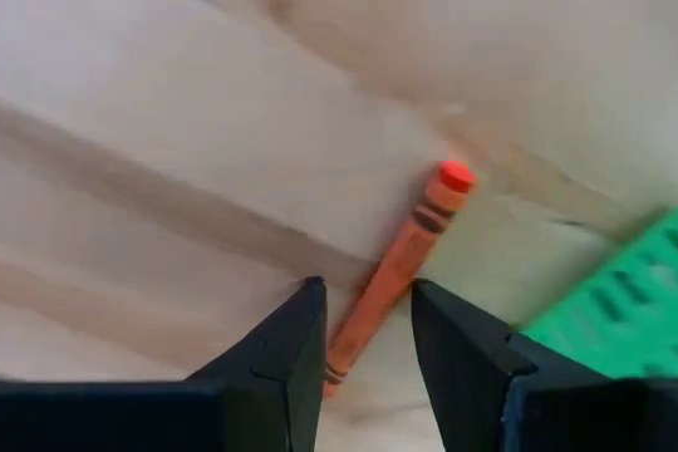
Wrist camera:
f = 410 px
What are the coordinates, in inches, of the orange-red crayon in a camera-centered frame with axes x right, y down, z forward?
(0.6, 0.5, 4.2)

